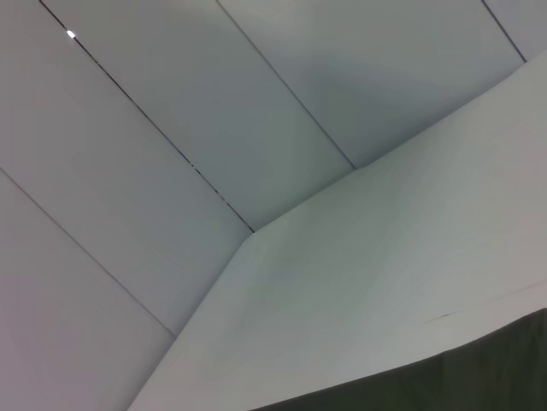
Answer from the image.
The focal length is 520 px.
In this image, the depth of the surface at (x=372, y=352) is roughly 21.7 inches.
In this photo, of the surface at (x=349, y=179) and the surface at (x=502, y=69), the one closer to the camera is the surface at (x=502, y=69).
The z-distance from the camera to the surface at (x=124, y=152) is 48.9 inches.
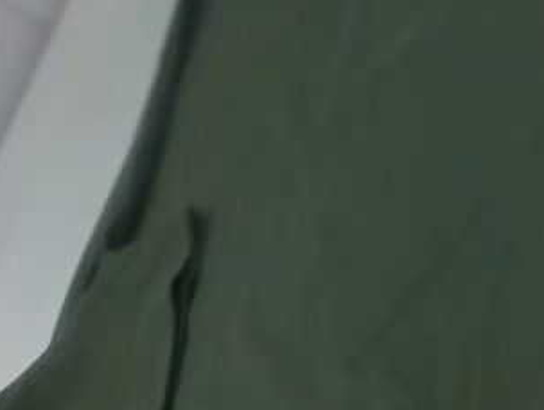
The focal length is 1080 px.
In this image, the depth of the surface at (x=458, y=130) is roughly 15.9 inches.
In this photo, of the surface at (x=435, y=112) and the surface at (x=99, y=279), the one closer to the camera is the surface at (x=435, y=112).
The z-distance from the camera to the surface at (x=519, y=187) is 14.1 inches.
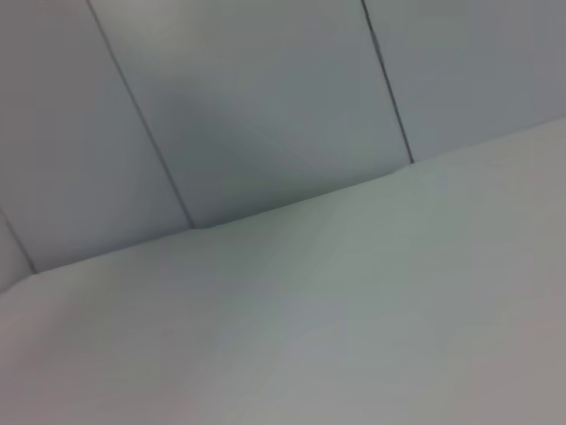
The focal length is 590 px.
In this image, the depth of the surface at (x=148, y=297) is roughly 32.2 inches.
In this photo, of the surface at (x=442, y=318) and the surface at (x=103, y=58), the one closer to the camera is the surface at (x=442, y=318).
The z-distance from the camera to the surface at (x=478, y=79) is 33.6 inches.
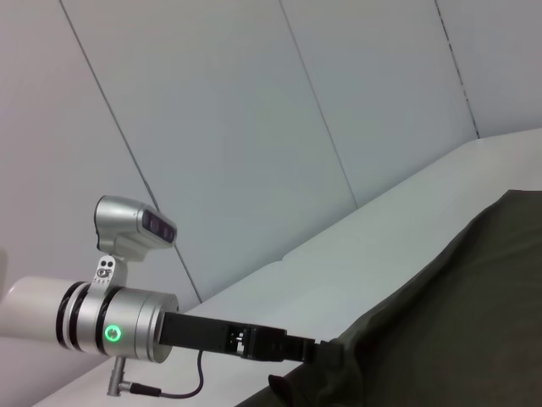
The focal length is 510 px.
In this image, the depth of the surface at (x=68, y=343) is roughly 15.7 inches.
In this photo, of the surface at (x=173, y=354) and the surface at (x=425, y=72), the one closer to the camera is the surface at (x=173, y=354).
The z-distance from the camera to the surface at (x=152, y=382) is 25.7 inches.
